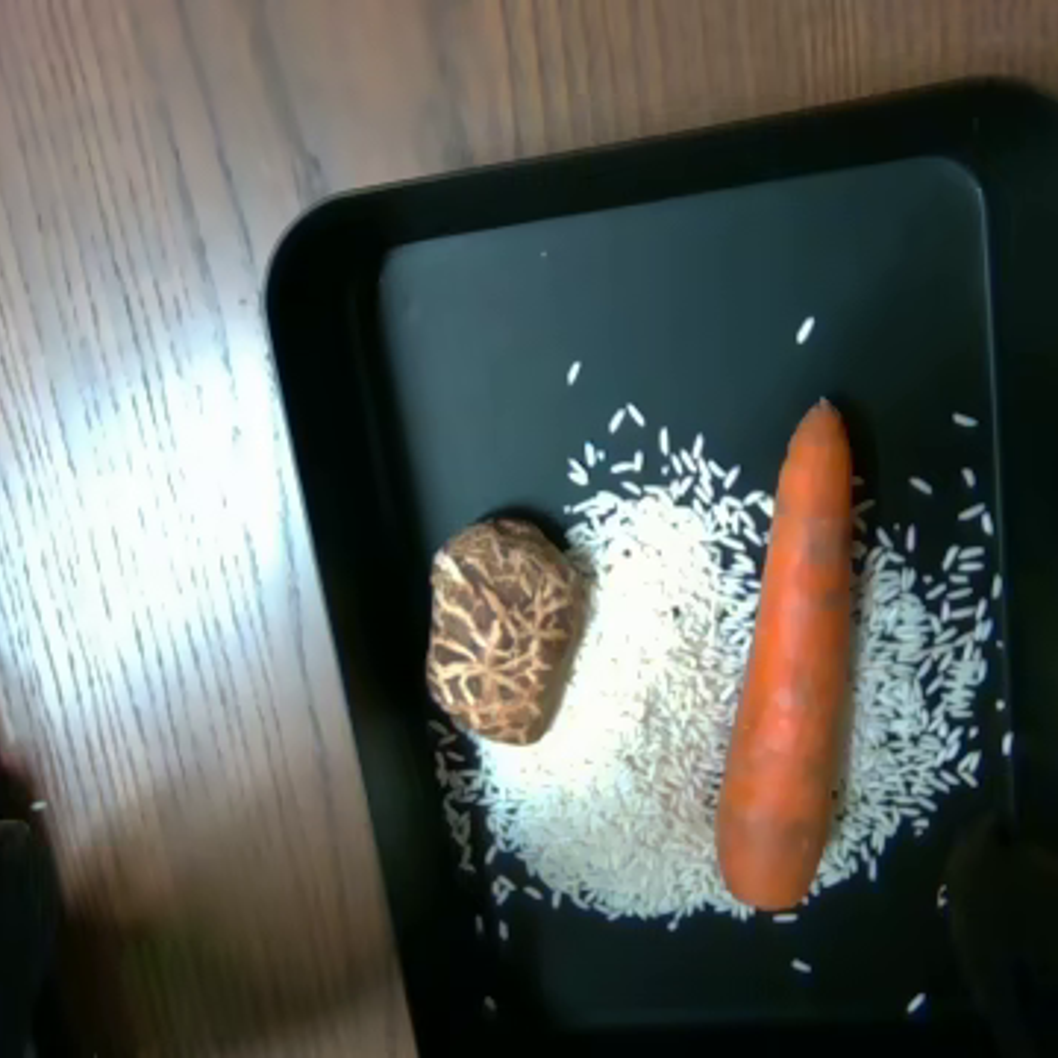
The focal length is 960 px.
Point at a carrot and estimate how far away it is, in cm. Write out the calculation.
Pixel: (794, 706)
Opposite edges: (757, 908), (846, 434)
Size in the image = √((846 − 757)² + (908 − 434)²) = 482 px
True size ≈ 12.9 cm
Depth = focal length × true size / size in the image = 960 × 12.9 / 482 = 25.7 cm
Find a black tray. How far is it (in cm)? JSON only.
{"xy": [891, 218], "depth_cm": 23.7}
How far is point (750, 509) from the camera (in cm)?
25.7
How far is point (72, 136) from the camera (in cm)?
26.5
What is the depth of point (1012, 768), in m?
0.27
